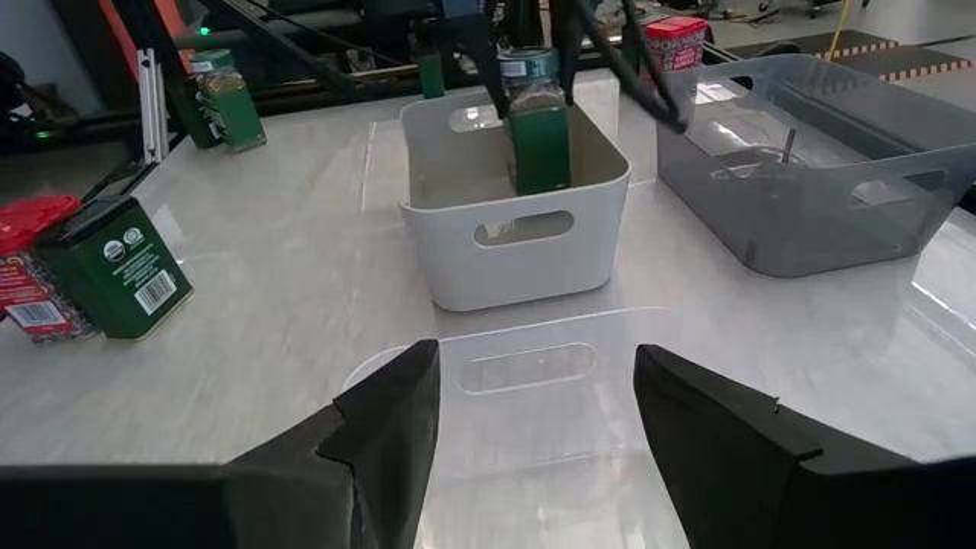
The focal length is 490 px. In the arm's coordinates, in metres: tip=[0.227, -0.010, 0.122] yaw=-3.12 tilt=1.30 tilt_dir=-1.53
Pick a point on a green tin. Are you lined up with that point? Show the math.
Green tin: pixel (115, 272)
Going straight down, the gripper lands: below the picture
Error right in the picture ~ -0.264 m
Error up in the picture ~ 0.182 m
Picture right, in the arm's axes = (cos(yaw), sin(yaw)) = (cos(-3.12), sin(-3.12)) = (-1.000, -0.022)
Picture up, in the arm's axes = (-sin(yaw), cos(yaw)) = (0.022, -1.000)
Move = error right * picture right + error up * picture up = -0.264 * (-1.000, -0.022) + 0.182 * (0.022, -1.000) = (0.268, -0.176) m
New position = tip + move = (0.227, -0.010) + (0.268, -0.176) = (0.495, -0.186) m
Distance to move = sqrt(0.268**2 + (-0.176)**2) = 0.321 m
Lined up (within 0.02 m)? 0.321 >= 0.02, so no
